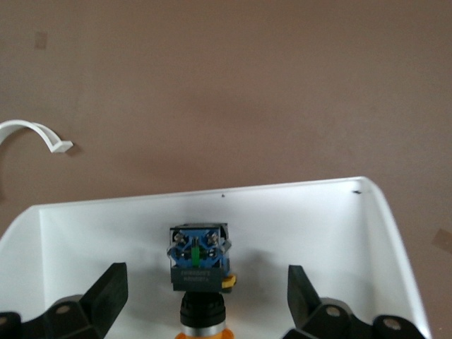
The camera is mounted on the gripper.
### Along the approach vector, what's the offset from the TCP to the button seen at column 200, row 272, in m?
0.006 m

